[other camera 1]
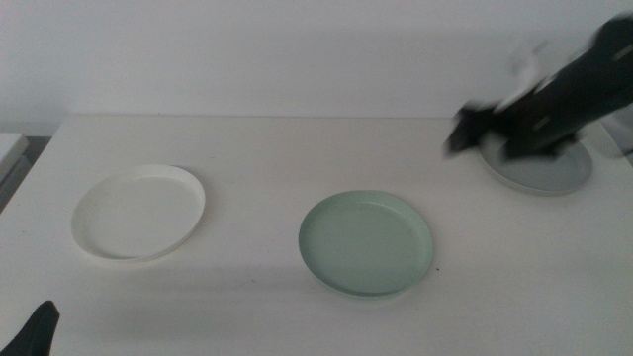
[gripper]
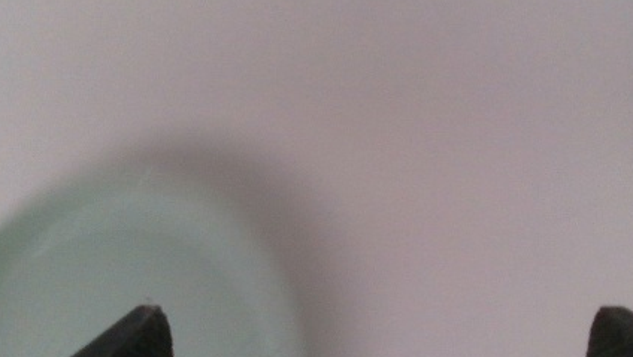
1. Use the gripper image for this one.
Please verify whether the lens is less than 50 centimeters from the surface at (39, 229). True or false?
True
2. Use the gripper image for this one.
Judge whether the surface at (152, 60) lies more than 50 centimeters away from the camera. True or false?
False
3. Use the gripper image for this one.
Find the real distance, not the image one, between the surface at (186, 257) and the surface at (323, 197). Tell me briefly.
The real-world distance between the surface at (186, 257) and the surface at (323, 197) is approximately 6.7 centimeters.
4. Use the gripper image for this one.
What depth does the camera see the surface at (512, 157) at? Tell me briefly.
The surface at (512, 157) is at a depth of 26.9 centimeters.
